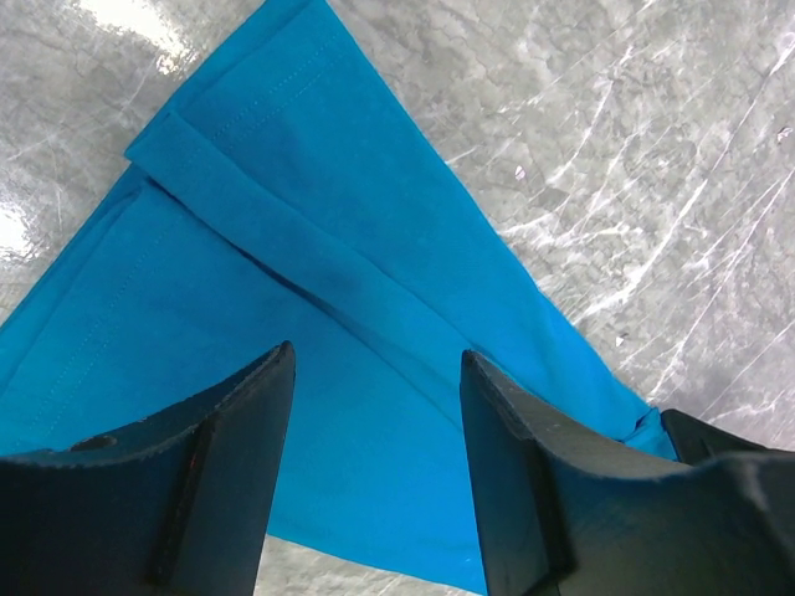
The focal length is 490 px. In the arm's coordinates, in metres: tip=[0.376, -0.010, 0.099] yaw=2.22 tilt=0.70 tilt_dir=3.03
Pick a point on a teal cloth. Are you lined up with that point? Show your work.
Teal cloth: at (282, 207)
Spot straight below the gripper: (289, 277)
Gap right in the picture ≈ -0.001 m
Gap up in the picture ≈ 0.031 m
Picture right, in the arm's axes = (cos(yaw), sin(yaw)) = (cos(2.22), sin(2.22)) = (-0.605, 0.797)
Picture up, in the arm's axes = (-sin(yaw), cos(yaw)) = (-0.797, -0.605)
Move = gap right * picture right + gap up * picture up = -0.001 * (-0.605, 0.797) + 0.031 * (-0.797, -0.605) = (-0.024, -0.020) m
Target = tip + move = (0.376, -0.010) + (-0.024, -0.020) = (0.352, -0.030) m
Distance to move = sqrt((-0.024)^2 + (-0.020)^2) = 0.031 m
Lined up (within 0.02 m)? 0.031 >= 0.02, so no
